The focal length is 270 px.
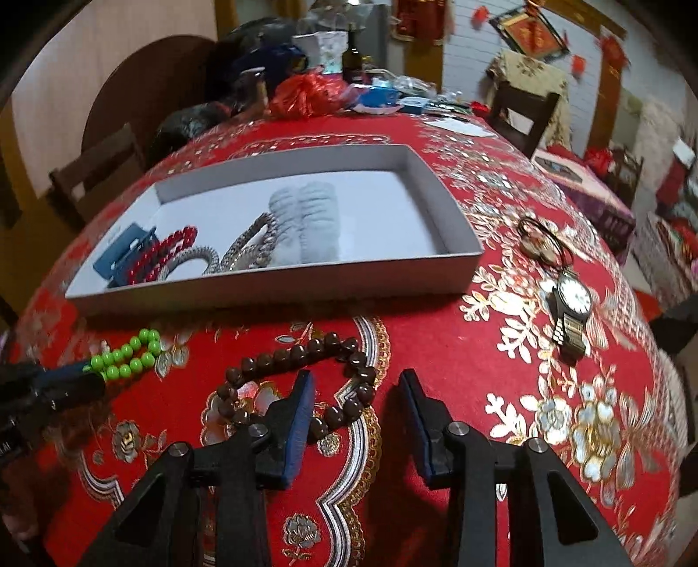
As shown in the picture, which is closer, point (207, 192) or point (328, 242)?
point (328, 242)

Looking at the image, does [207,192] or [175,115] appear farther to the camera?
[175,115]

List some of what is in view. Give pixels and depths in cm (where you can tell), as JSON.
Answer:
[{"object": "thin dark hair tie", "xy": [542, 240]}, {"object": "dark brown bead bracelet", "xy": [298, 355]}, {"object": "wristwatch", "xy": [572, 306], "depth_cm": 14.0}]

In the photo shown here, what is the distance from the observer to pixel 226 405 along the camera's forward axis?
11.6cm

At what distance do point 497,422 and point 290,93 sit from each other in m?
0.799

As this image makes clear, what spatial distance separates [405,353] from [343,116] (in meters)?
0.651

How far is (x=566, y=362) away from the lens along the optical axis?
0.124m

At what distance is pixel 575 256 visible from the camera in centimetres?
19.7

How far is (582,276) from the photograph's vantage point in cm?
17.7

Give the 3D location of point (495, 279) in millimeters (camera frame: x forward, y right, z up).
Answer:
(175, 106, 5)

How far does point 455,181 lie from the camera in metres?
0.293

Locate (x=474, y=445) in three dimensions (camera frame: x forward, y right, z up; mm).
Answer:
(63, 37, -47)

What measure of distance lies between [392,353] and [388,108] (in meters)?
0.675

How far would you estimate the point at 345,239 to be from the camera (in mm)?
208

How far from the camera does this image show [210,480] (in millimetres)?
57

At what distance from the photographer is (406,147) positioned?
0.927ft

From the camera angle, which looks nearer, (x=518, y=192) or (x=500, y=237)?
(x=500, y=237)

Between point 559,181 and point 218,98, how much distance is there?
1957 mm
